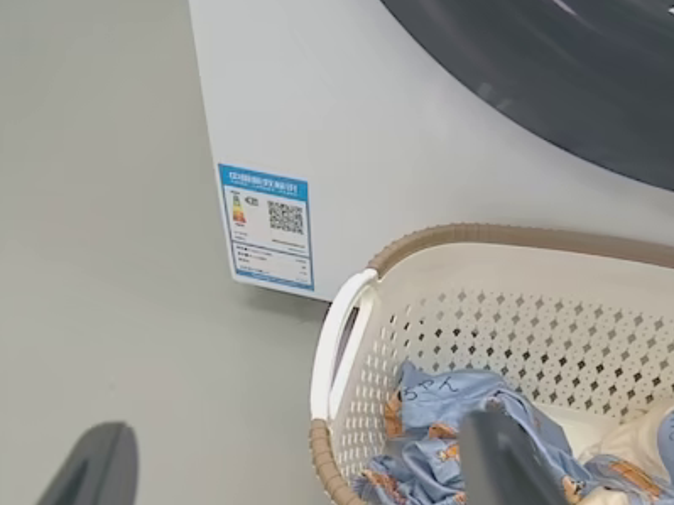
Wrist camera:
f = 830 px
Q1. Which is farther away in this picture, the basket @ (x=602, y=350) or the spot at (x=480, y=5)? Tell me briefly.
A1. It's the basket @ (x=602, y=350).

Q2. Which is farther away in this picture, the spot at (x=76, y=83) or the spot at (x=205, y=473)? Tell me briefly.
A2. It's the spot at (x=76, y=83).

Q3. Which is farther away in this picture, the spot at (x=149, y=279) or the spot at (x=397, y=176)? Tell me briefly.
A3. It's the spot at (x=149, y=279).

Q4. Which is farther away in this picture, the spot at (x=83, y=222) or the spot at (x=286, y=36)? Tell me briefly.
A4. It's the spot at (x=83, y=222).

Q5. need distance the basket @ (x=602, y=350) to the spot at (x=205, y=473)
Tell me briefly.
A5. Best guess: 275 mm.

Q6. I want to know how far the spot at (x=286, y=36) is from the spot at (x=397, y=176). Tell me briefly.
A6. The distance is about 112 mm.

